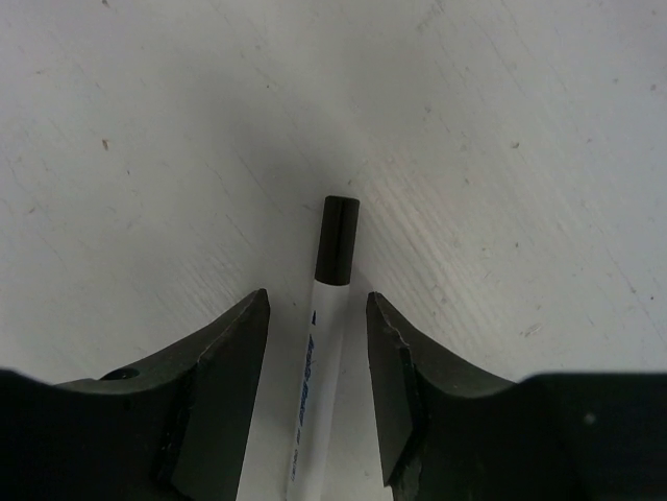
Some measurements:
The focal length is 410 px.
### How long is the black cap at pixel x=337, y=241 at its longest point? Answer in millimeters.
30

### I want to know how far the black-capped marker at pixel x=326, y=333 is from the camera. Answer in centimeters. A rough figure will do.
14

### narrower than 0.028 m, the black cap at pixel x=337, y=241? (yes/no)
yes

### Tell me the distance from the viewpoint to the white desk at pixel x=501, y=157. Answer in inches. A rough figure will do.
6

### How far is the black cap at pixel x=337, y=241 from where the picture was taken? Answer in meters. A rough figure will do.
0.14

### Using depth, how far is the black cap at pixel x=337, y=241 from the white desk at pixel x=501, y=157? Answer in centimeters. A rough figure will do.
7

